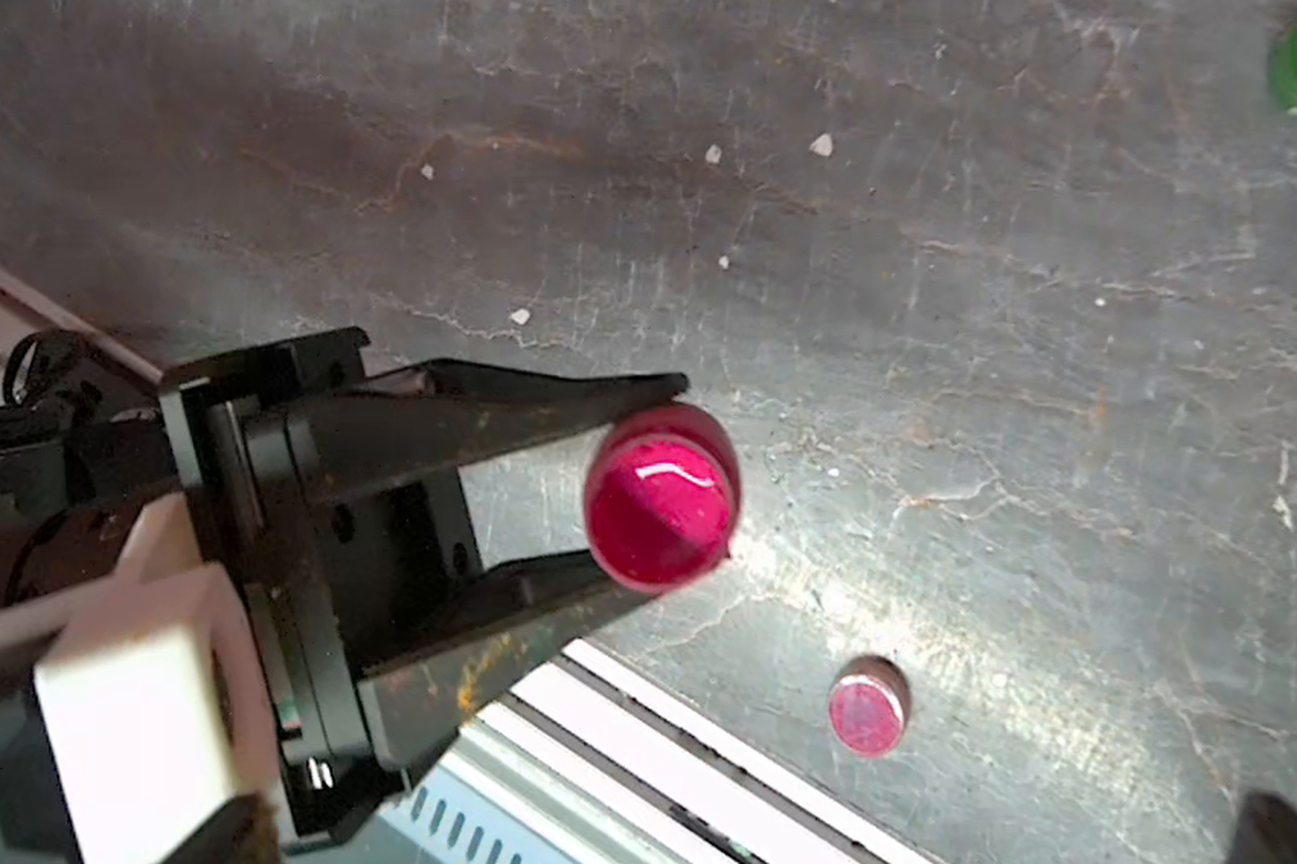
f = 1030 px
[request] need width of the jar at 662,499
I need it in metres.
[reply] Something like 0.032 metres.
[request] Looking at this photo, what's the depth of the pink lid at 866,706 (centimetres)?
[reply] 42.1 centimetres or so.
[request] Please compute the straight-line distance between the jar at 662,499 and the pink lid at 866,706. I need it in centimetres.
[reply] It's about 25.7 centimetres.
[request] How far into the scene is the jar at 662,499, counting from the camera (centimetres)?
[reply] Maybe 20.4 centimetres.
